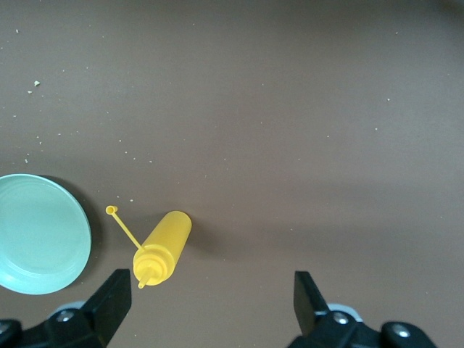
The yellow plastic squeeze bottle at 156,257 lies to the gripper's left.
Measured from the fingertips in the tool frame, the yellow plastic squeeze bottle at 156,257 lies 0.070 m left, 0.043 m down and 0.130 m forward.
